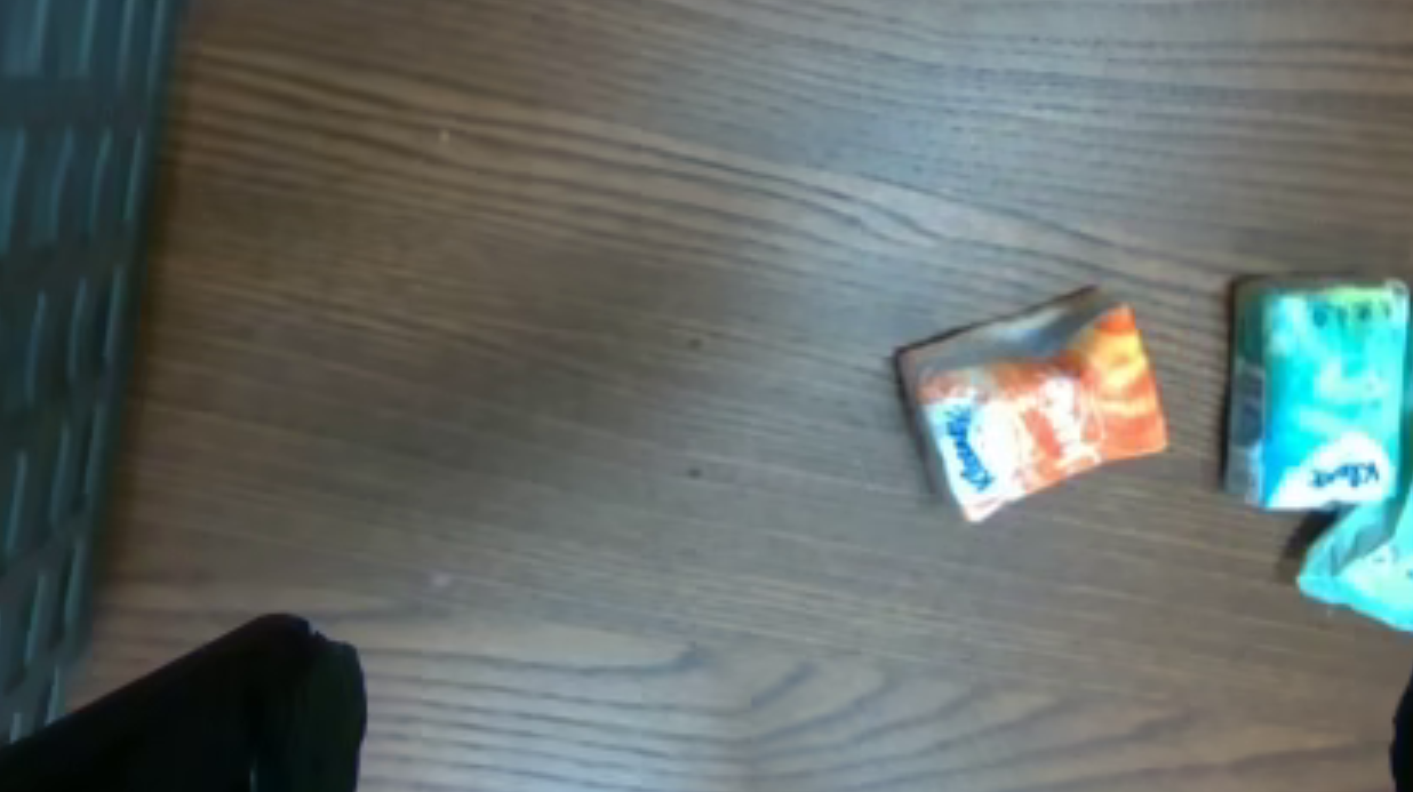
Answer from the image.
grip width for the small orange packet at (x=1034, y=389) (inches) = 2.9
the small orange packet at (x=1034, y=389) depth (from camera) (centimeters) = 34.1
